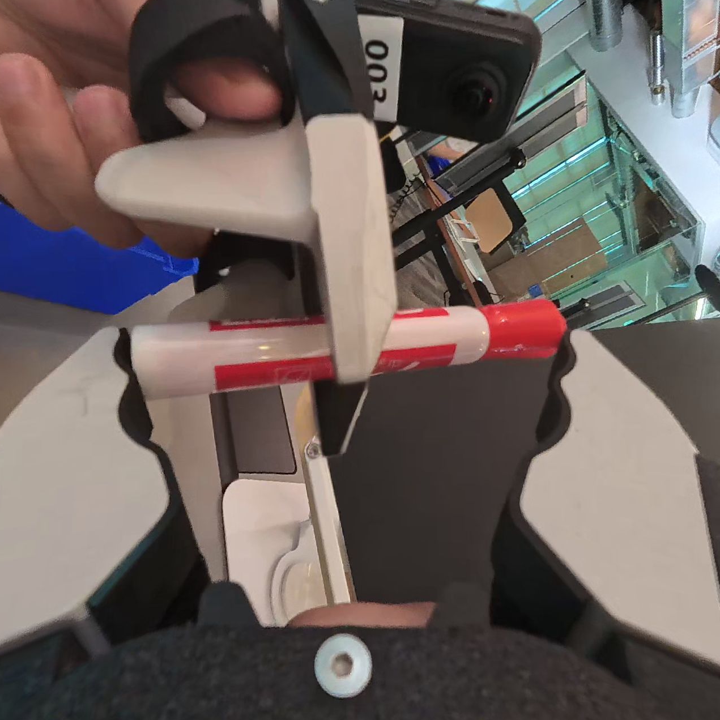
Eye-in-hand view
What distance is there between pixel (223, 216) and pixel (121, 64)?
[a] 16.7cm [b] 9.0cm
b
What distance is there between pixel (86, 220) and pixel (620, 430)?
[a] 73.4cm [b] 7.2cm [c] 33.8cm [d] 15.6cm
d
What distance is there between pixel (474, 268) and pixel (59, 460)?
[a] 278.6cm [b] 182.0cm
a
Is the separation between pixel (59, 460) and the camera under 3.9cm?
[a] Yes [b] No
b
Which sits closer to the camera, pixel (474, 268) or pixel (236, 340), in this frame?
[a] pixel (474, 268) [b] pixel (236, 340)
b
What depth does the camera see pixel (620, 430) at?
[a] 18.3cm [b] 4.2cm [c] 8.7cm
c
whats closer to the camera pixel (121, 64) or pixel (223, 216)
[a] pixel (223, 216) [b] pixel (121, 64)
a
